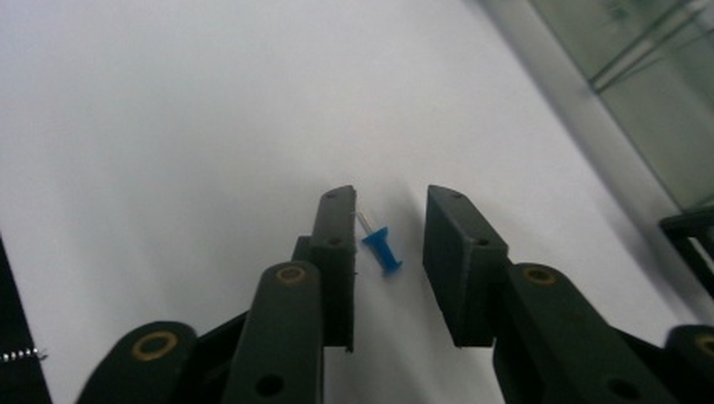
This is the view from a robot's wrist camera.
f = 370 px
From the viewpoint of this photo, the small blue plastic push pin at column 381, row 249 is 11.4 cm away.
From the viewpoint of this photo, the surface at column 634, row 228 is 11.4 cm away.
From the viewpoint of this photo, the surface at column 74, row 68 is 13.8 cm away.
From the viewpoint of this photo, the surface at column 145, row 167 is 12.9 cm away.
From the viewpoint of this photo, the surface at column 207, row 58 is 13.5 cm away.
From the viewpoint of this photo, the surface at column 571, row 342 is 5.2 cm away.
